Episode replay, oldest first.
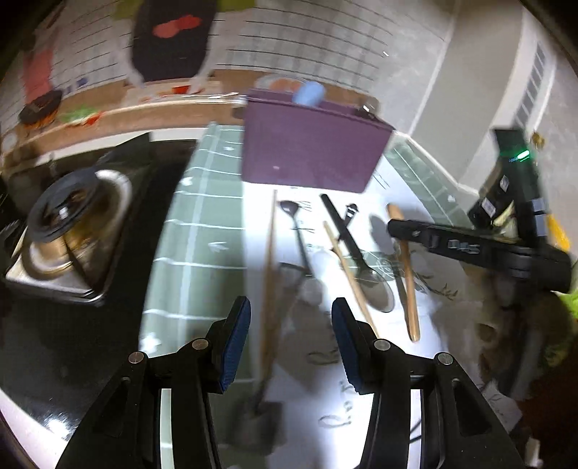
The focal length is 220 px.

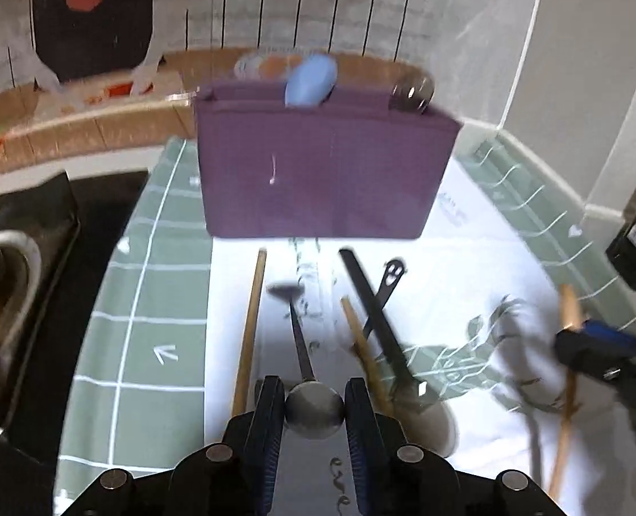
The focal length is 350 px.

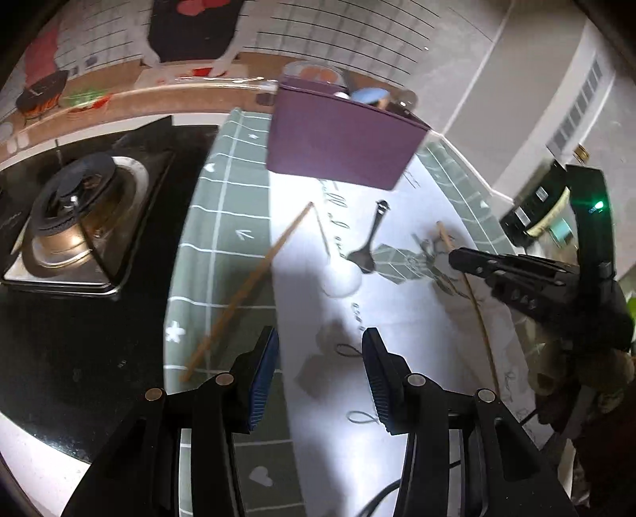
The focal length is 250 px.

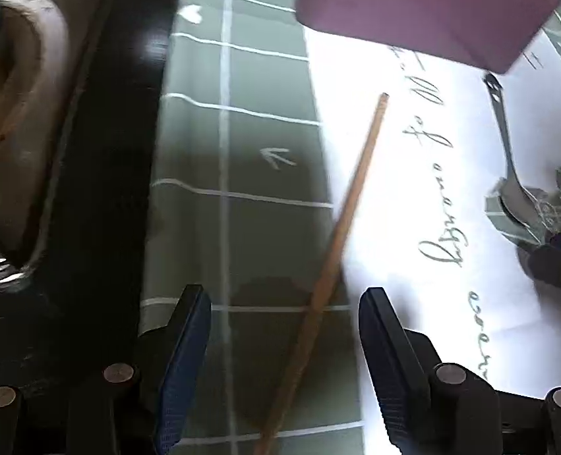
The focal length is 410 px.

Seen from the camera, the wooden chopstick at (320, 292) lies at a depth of 16 centimeters.
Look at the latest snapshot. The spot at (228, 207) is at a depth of 16 centimeters.
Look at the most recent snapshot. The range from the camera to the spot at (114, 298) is 14 centimeters.
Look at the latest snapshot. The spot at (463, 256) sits 19 centimeters from the camera.
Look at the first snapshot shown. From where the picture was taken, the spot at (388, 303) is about 19 centimeters away.
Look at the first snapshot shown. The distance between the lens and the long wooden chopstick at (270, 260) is 20 centimeters.
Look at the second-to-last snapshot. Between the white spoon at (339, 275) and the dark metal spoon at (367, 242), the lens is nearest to the white spoon.
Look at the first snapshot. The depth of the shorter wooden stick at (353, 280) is 20 centimeters.
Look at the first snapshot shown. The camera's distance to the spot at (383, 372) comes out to 6 centimeters.
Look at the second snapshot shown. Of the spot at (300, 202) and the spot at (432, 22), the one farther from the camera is the spot at (432, 22).
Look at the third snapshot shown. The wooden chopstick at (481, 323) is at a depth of 23 centimeters.
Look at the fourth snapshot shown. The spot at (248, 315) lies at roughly 15 centimeters from the camera.
